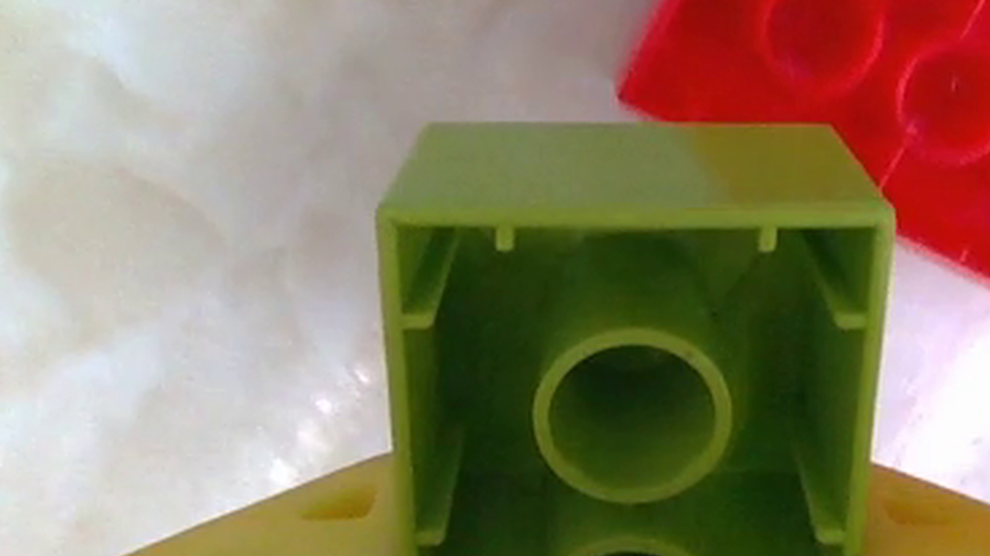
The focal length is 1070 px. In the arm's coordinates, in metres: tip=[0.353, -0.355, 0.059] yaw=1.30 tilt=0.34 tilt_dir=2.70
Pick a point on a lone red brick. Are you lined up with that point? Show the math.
Lone red brick: pixel (956, 117)
Where the gripper would land: (627, 518)
Error right in the image ≈ 0.035 m
Error up in the image ≈ 0.034 m
Image right, in the arm's axes = (cos(yaw), sin(yaw)) = (cos(1.30), sin(1.30)) = (0.267, 0.964)
Image up, in the arm's axes = (-sin(yaw), cos(yaw)) = (-0.964, 0.267)
Move = error right · image right + error up · image up = 0.035 · (0.267, 0.964) + 0.034 · (-0.964, 0.267) = (-0.023, 0.043) m
Goal = tip + move = (0.353, -0.355) + (-0.023, 0.043) = (0.330, -0.312) m
Distance to move = √((-0.023)² + 0.043²) = 0.049 m
Lined up (within 0.02 m)? 0.049 ≥ 0.02, so no
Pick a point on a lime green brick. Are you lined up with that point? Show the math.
Lime green brick: pixel (629, 282)
Where the gripper would land: (627, 518)
Error right in the image ≈ -0.001 m
Error up in the image ≈ 0.026 m
Image right, in the arm's axes = (cos(yaw), sin(yaw)) = (cos(1.30), sin(1.30)) = (0.267, 0.964)
Image up, in the arm's axes = (-sin(yaw), cos(yaw)) = (-0.964, 0.267)
Move = error right · image right + error up · image up = -0.001 · (0.267, 0.964) + 0.026 · (-0.964, 0.267) = (-0.025, 0.006) m
Goal = tip + move = (0.353, -0.355) + (-0.025, 0.006) = (0.328, -0.349) m
Distance to move = √((-0.025)² + 0.006²) = 0.026 m
Lined up (within 0.02 m)? 0.026 ≥ 0.02, so no
